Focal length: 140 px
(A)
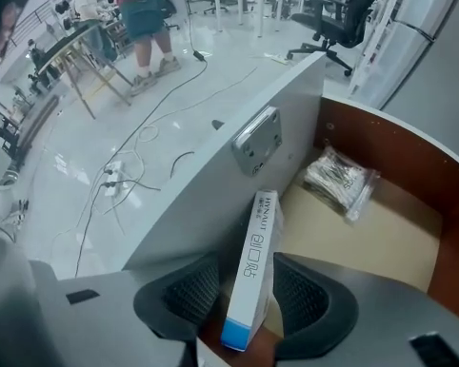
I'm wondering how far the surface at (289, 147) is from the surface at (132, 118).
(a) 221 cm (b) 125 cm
(b) 125 cm
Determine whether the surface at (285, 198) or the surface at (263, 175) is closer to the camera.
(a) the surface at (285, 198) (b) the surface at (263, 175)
(b) the surface at (263, 175)
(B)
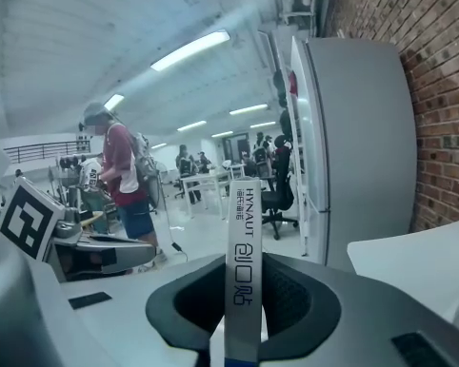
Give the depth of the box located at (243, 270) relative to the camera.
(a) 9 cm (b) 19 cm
(a) 9 cm
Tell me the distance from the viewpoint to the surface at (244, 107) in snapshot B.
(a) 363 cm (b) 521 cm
(a) 363 cm
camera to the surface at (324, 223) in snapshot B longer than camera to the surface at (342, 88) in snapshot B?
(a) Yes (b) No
(a) Yes
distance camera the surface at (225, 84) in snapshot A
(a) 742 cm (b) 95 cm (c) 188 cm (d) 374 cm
(b) 95 cm
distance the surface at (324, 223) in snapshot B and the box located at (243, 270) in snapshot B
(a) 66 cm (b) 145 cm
(a) 66 cm
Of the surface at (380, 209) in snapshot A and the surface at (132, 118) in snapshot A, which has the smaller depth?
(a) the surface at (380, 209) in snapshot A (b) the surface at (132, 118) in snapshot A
(a) the surface at (380, 209) in snapshot A
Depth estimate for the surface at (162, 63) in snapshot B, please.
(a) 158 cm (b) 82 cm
(a) 158 cm
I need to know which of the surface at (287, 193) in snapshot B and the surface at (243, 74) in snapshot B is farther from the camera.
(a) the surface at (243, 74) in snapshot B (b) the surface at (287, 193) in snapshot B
(a) the surface at (243, 74) in snapshot B
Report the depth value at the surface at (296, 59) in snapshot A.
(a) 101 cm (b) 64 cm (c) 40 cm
(a) 101 cm
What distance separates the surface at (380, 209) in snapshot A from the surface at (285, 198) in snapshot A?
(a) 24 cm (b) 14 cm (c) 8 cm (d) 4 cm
(b) 14 cm
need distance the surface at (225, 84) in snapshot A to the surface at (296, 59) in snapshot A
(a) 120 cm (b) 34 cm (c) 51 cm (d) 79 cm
(d) 79 cm
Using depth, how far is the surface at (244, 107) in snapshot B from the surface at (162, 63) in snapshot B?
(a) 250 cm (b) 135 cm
(a) 250 cm
